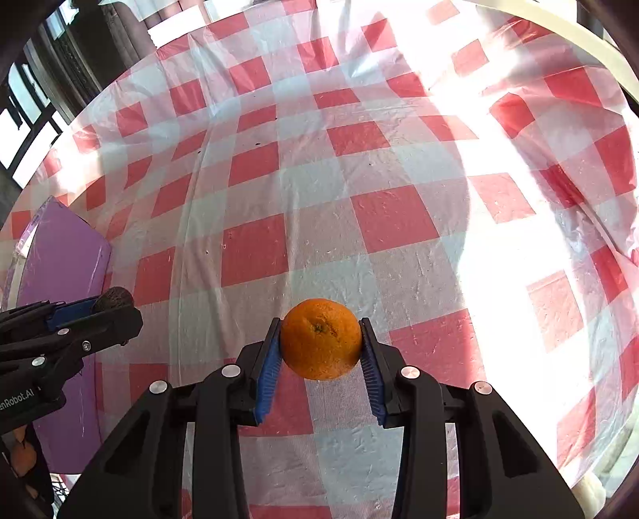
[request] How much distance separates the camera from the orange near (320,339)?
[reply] approximately 94 millimeters
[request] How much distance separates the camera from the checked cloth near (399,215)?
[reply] approximately 179 millimeters
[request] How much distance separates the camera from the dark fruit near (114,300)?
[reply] approximately 99 millimeters
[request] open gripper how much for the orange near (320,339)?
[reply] approximately 34 millimeters
